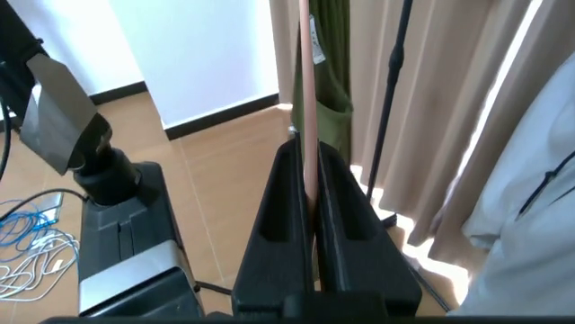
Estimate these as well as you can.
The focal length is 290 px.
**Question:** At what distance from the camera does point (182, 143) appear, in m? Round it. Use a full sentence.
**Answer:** Point (182, 143) is at a depth of 1.9 m.

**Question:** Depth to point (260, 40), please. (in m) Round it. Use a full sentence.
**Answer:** In camera coordinates, point (260, 40) has a depth of 1.7 m.

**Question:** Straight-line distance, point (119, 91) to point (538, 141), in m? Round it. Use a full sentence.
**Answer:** The estimated distance from point (538, 141) to point (119, 91) is 2.5 m.

